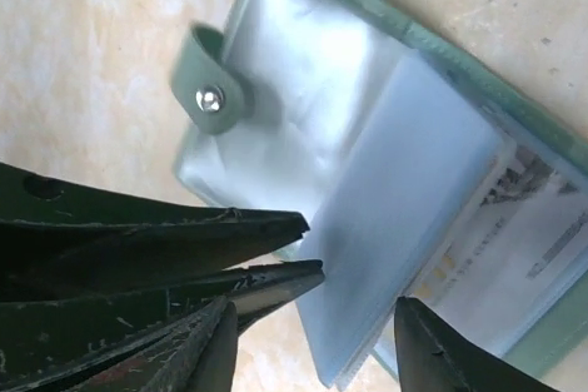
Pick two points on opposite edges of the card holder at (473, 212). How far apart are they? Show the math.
Actual size ~ 16.5 cm
Edges: (180, 55), (570, 348)
Size in the image = sqrt((570 - 180)**2 + (348 - 55)**2) = 488 px
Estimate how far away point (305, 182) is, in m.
0.19
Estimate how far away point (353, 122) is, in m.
0.18
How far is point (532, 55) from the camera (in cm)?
15.3
